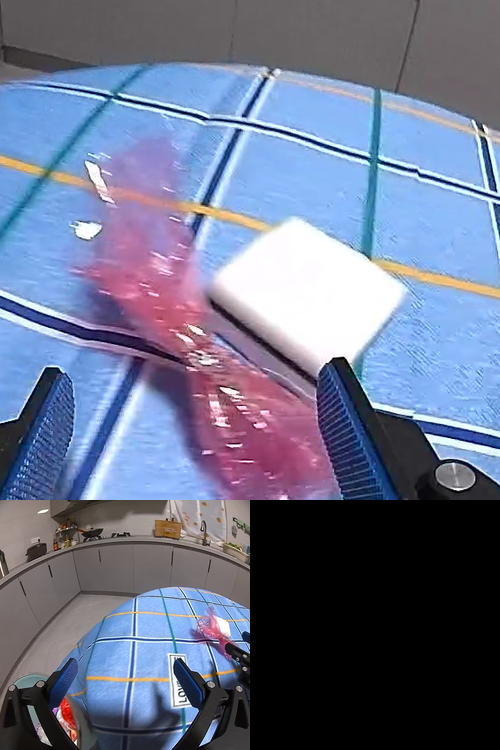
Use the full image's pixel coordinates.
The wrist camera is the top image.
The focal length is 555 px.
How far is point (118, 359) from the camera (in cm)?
19.2
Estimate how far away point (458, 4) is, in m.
1.028
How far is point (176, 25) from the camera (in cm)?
139.6
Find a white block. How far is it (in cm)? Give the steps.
Position in the image: (308, 293)
Edges: (245, 248), (371, 341)
Apparent size = √((371 − 245)² + (341 − 248)²) = 157 px
Physical size ≈ 5.7 cm
Depth = focal length × physical size / apparent size = 555 × 5.7 / 157 = 20.1 cm
